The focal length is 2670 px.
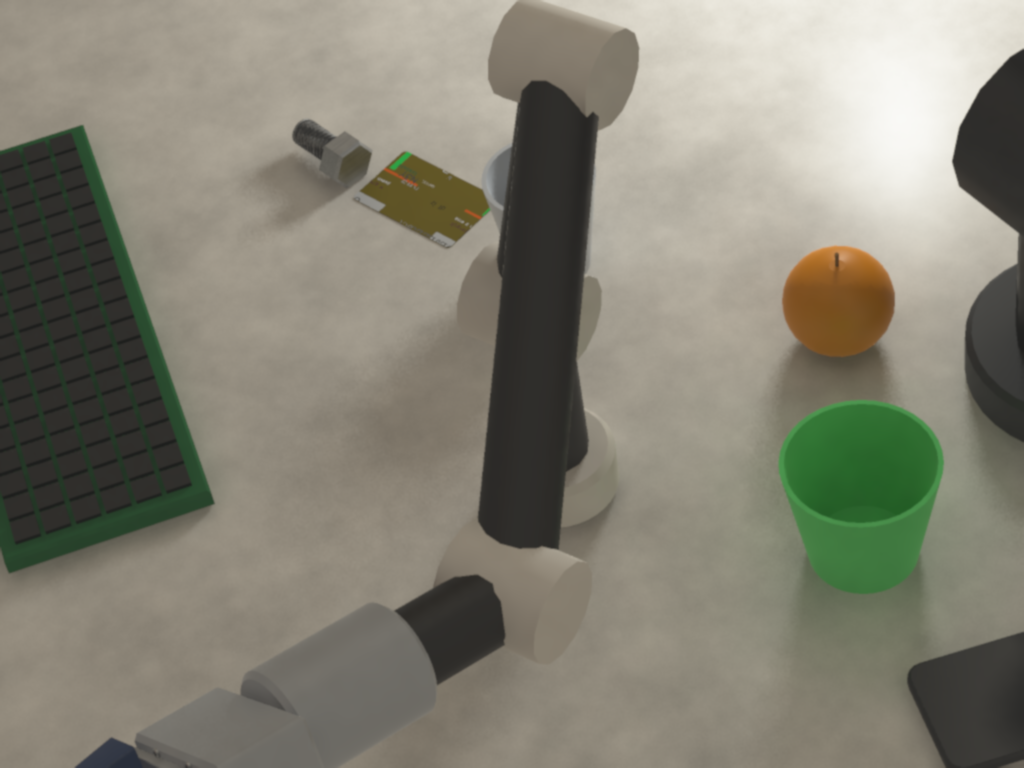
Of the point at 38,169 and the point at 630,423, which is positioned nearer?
the point at 630,423

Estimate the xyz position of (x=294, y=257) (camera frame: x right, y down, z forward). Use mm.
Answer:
(-143, -83, 1760)

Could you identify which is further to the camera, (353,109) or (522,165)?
(353,109)

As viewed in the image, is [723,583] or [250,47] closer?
[723,583]

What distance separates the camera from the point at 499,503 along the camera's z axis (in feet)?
4.41

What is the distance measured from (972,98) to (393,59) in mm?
403

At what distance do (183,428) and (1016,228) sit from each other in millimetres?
523

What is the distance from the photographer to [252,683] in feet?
4.19

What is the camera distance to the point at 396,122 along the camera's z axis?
6.017 ft

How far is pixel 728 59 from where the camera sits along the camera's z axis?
183.6 cm

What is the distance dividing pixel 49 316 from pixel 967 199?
597 millimetres

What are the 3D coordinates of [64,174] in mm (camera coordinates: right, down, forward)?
(-303, -142, 1814)

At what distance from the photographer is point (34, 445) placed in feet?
5.43

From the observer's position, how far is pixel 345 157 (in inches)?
69.93

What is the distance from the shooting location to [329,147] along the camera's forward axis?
178.0 cm

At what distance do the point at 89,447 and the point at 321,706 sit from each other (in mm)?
439

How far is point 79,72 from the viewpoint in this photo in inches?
75.09
